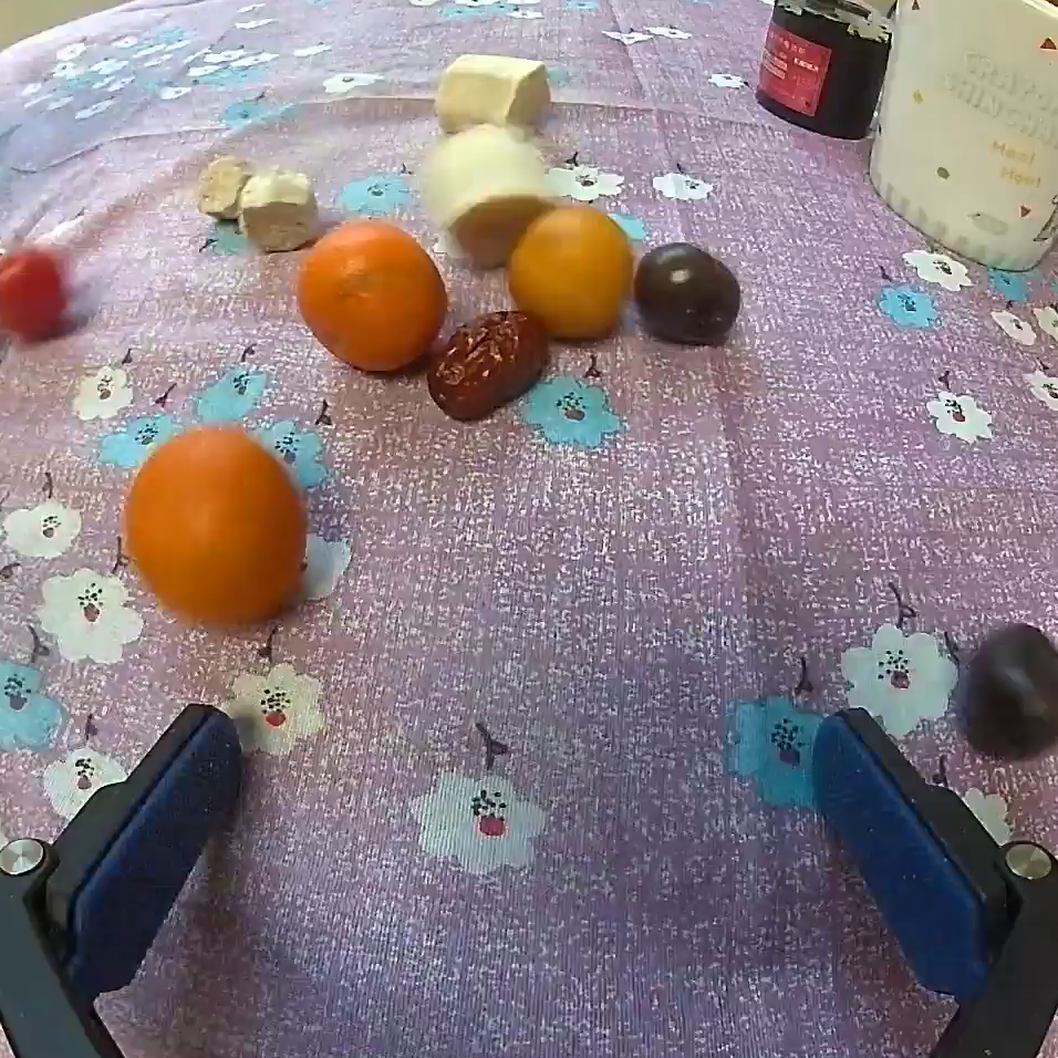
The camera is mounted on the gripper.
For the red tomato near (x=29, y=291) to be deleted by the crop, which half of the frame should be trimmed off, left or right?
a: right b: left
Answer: b
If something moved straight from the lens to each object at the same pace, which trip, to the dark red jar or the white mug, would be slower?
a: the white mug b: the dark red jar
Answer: b
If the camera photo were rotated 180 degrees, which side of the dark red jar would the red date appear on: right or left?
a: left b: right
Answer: b
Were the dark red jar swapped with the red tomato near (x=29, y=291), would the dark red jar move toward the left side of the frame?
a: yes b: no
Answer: a
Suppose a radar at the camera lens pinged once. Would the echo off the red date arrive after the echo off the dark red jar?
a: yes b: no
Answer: b
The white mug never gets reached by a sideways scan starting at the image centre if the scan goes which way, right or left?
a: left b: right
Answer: a
